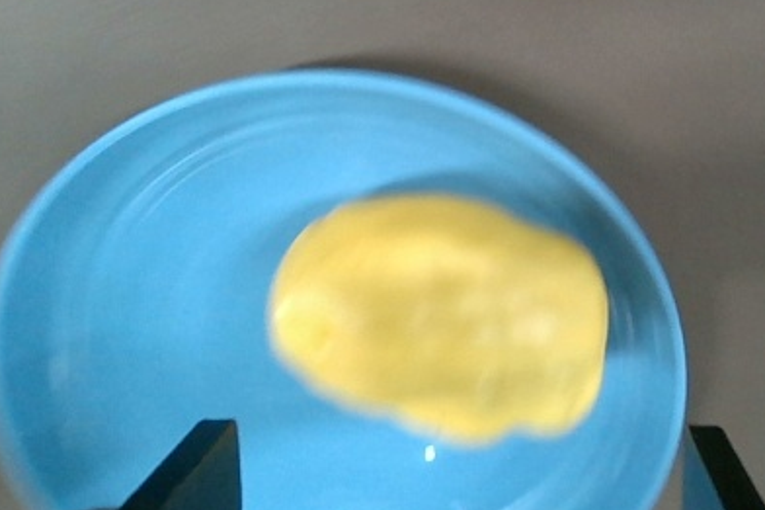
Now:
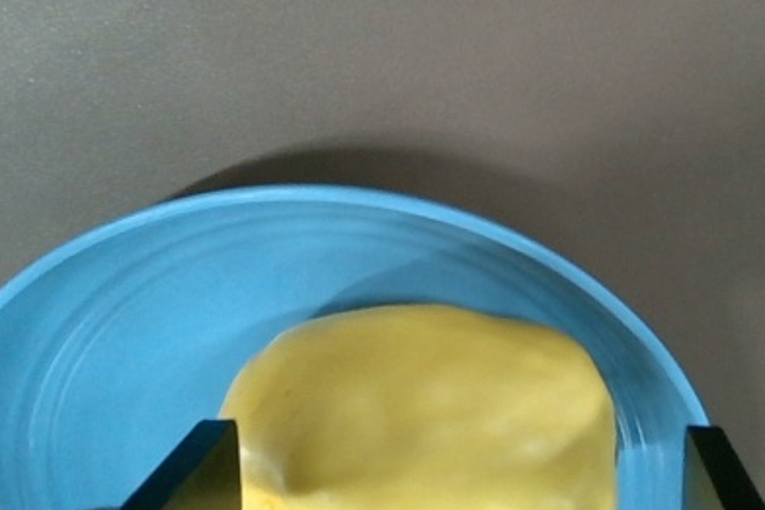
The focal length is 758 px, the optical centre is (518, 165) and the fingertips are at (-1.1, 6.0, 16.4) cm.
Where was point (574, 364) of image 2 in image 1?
[583, 263]
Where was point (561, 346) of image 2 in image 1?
[573, 250]
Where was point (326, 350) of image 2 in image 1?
[381, 219]
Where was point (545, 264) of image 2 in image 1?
[572, 179]
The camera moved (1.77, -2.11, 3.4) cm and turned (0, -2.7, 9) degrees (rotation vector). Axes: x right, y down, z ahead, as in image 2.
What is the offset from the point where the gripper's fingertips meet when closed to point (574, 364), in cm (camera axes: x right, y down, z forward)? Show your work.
Same point in image 1: (583, 263)
Lens distortion: small
With the camera's turn undone = (583, 263) rotated by (0, 2.7, -9) degrees = (634, 249)
Disparity in y = 249 - 364 = -115 px
Pixels from centre = 249 - 165 = 84 px
Depth = (focal length * move down - pixels from centre * move ahead) / disparity = (758 * (-2.11) - 84 * 3.4) / (-115) = (-1599.38 - 285.6) / (-115) = -1884.98 / (-115) = 16.4 cm
Right of the camera = (x - centre x) * depth / focal length = (574 - 518) * 16.4 / 758 = 1.2 cm
Down from the camera = (y - centre y) * depth / focal length = (364 - 165) * 16.4 / 758 = 4.3 cm
From the fingertips = (right, down, depth) - fingertips = (1.2, 4.3, 16.4) - (-1.1, 6.0, 16.4) = (2.3, -1.7, 0.0) cm
Between the fingers? maybe
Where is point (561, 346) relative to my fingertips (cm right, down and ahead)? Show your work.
Same point in image 1: (573, 250)
Lens distortion: small
With the camera's turn undone = (573, 250) rotated by (0, 2.7, -9) degrees = (622, 238)
Disparity in y = 238 - 346 = -108 px
Pixels from centre = 238 - 165 = 73 px
Depth = (focal length * move down - pixels from centre * move ahead) / disparity = (758 * (-2.11) - 73 * 3.4) / (-108) = (-1599.38 - 248.2) / (-108) = -1847.58 / (-108) = 17.1 cm
Right of the camera = (x - centre x) * depth / focal length = (561 - 518) * 17.1 / 758 = 1.0 cm
Down from the camera = (y - centre y) * depth / focal length = (346 - 165) * 17.1 / 758 = 4.1 cm
From the fingertips = (right, down, depth) - fingertips = (1.0, 4.1, 17.1) - (-1.1, 6.0, 16.4) = (2.1, -1.9, 0.7) cm
Between the fingers? maybe
